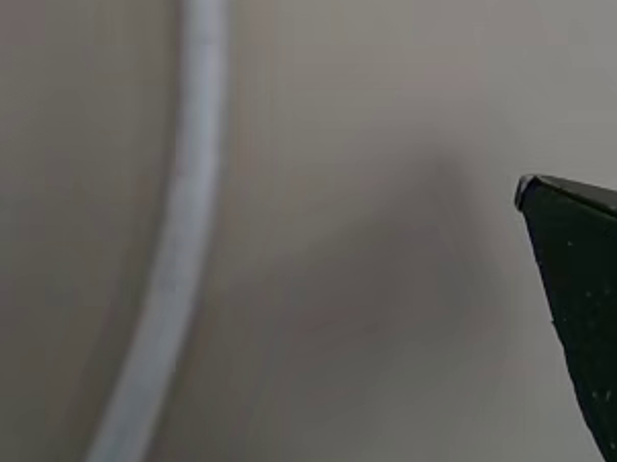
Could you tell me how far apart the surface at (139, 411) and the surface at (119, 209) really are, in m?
0.029
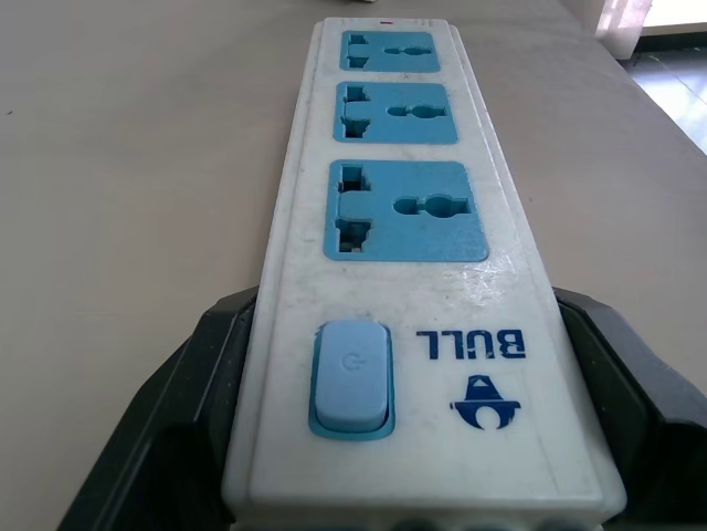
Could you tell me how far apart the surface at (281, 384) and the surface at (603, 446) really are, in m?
0.049
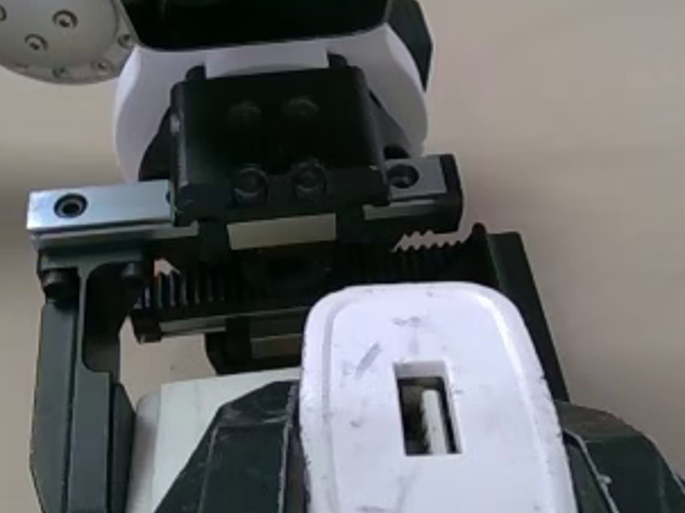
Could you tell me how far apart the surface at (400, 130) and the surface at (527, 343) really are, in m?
0.108
